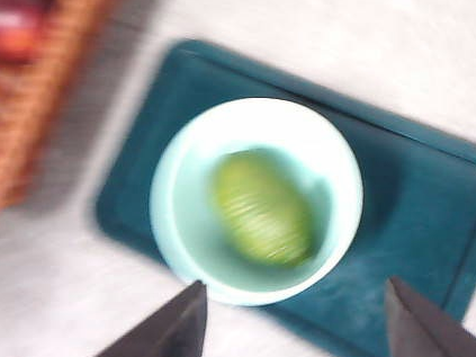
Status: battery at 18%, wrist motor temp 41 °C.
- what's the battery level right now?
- The battery is at 18%.
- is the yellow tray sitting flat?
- The tray is dark teal, not yellow.
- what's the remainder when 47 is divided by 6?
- 5
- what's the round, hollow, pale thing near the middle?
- It's a bowl.
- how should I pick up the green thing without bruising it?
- Light grip around its sides, lift slowly.
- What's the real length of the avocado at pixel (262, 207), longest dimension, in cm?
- 7.5 cm
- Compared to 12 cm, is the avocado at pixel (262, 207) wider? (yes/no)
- no
